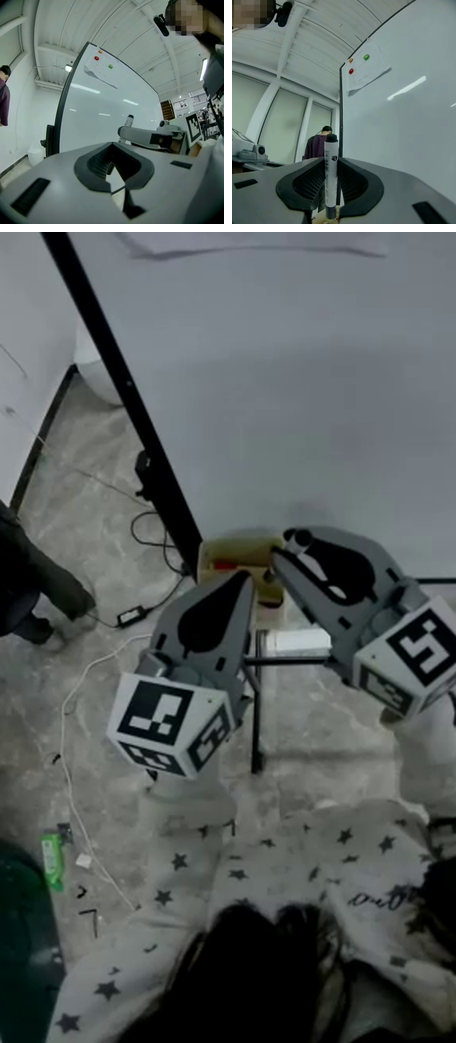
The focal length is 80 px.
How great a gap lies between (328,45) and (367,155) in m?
1.902

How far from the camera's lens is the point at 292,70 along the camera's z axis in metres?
1.632

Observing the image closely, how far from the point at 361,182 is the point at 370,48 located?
1.553ft

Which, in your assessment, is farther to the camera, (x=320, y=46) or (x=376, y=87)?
(x=320, y=46)

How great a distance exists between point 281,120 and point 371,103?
6.182 feet

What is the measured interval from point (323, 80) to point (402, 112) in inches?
84.53

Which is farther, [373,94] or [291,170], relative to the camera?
[373,94]

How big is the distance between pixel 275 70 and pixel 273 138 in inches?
62.63

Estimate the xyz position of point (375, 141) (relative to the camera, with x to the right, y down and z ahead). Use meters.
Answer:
(0.080, 0.073, 0.187)

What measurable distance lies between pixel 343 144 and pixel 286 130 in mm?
1714

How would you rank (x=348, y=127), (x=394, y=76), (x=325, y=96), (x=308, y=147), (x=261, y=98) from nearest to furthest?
1. (x=394, y=76)
2. (x=348, y=127)
3. (x=308, y=147)
4. (x=261, y=98)
5. (x=325, y=96)

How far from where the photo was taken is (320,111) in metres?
2.237

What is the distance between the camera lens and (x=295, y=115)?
5.506 ft

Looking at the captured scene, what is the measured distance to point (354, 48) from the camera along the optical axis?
142.3cm

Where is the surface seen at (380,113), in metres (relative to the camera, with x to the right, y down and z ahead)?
(0.096, 0.003, 0.203)

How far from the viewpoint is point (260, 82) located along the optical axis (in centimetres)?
129.1

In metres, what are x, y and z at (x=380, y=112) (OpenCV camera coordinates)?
(0.097, -0.001, 0.205)

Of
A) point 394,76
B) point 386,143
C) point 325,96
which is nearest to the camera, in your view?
point 386,143

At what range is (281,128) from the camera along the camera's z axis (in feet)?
4.463

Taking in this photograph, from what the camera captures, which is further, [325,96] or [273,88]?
[325,96]

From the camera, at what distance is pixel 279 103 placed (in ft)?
4.908

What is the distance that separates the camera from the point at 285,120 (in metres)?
1.461

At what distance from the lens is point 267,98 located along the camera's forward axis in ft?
4.061
